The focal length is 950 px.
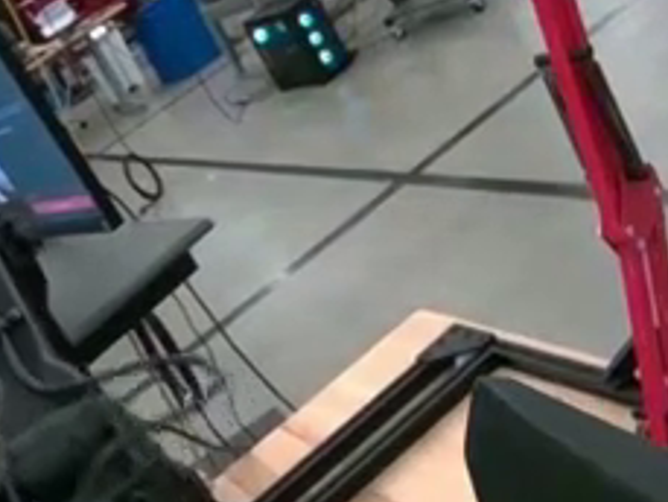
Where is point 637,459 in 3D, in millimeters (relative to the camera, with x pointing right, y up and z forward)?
(25, -18, 88)

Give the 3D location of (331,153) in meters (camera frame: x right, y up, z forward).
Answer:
(-0.035, 0.465, 4.611)

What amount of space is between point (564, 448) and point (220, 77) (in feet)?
21.602

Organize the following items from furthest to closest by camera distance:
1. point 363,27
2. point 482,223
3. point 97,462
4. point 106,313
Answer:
point 363,27
point 482,223
point 106,313
point 97,462

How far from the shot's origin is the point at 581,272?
9.256 feet

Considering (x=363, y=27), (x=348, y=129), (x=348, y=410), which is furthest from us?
(x=363, y=27)

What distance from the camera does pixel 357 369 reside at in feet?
3.680

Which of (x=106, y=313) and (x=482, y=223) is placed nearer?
(x=106, y=313)

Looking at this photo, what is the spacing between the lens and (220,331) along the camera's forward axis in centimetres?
340.6

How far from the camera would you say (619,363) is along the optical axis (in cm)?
90.4

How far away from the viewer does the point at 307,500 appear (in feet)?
3.086

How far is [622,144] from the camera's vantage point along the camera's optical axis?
0.569 meters

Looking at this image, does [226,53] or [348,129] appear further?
[226,53]

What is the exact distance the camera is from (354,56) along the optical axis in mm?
5835

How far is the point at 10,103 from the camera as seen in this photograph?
1057 mm

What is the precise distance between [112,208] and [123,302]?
9.08 inches

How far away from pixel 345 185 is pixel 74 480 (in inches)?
145.46

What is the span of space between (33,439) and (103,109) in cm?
606.1

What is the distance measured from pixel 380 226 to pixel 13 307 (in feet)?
10.180

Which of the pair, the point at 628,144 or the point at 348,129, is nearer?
the point at 628,144

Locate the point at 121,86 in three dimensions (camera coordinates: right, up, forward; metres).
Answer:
(-1.453, 1.123, 6.298)

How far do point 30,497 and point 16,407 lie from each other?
0.064 metres

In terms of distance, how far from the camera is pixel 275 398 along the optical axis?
292.4cm
